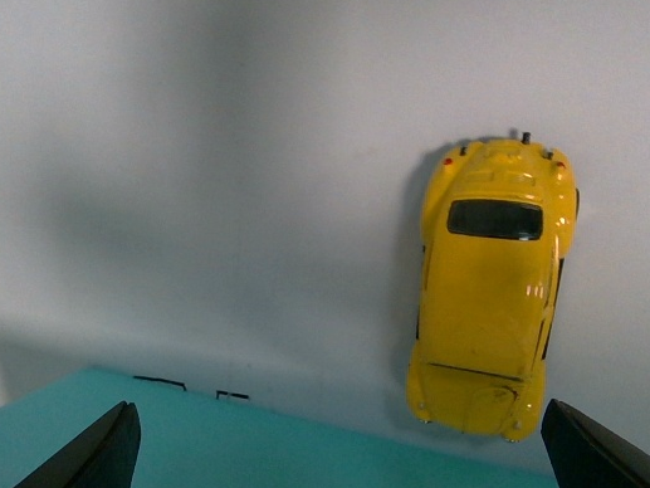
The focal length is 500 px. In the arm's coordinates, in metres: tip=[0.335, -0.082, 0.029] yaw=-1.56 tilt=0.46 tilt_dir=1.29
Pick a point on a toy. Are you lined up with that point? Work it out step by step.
Toy: at (502, 201)
Going straight down, the gripper lands at: (409, 291)
Error right in the image ≈ 0.022 m
Error up in the image ≈ 0.032 m
Image right, in the arm's axes = (cos(yaw), sin(yaw)) = (cos(-1.56), sin(-1.56)) = (0.011, -1.000)
Image up, in the arm's axes = (-sin(yaw), cos(yaw)) = (1.000, 0.011)
Move = error right · image right + error up · image up = 0.022 · (0.011, -1.000) + 0.032 · (1.000, 0.011) = (0.032, -0.022) m
Target = tip + move = (0.335, -0.082) + (0.032, -0.022) = (0.367, -0.104) m
Distance to move = √(0.032² + (-0.022)²) = 0.039 m
Lined up (within 0.02 m)? 0.039 ≥ 0.02, so no
